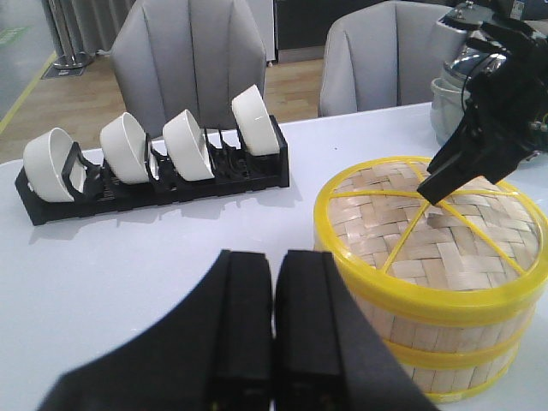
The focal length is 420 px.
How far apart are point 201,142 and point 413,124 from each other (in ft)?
1.469

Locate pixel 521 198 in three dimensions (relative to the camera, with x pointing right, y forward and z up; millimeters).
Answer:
(237, 406, -11)

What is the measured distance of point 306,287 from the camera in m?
0.093

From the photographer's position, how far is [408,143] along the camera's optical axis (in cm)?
80.5

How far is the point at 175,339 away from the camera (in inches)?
2.87

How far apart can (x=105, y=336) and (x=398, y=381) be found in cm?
47.4

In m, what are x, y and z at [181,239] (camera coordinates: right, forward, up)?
(-0.135, 0.606, -0.076)

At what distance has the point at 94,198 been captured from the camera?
2.168 feet

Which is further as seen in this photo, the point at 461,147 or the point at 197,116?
the point at 197,116

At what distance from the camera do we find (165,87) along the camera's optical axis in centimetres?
145.9

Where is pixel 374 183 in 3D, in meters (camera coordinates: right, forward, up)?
(0.104, 0.439, 0.003)

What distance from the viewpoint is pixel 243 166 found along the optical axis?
2.341 feet

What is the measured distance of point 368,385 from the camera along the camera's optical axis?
0.218 feet

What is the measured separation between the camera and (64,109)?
309.5 centimetres

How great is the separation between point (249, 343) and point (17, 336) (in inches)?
20.23

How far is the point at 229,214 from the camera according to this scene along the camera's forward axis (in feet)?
2.133

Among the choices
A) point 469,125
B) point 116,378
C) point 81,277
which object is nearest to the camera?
point 116,378

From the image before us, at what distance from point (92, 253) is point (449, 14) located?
523mm

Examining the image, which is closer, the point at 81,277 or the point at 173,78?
the point at 81,277

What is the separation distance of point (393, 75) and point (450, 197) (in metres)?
0.750

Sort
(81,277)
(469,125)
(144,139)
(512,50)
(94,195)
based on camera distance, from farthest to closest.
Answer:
1. (144,139)
2. (94,195)
3. (81,277)
4. (469,125)
5. (512,50)

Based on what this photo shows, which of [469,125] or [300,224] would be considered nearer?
[469,125]

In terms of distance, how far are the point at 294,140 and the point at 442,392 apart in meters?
0.536
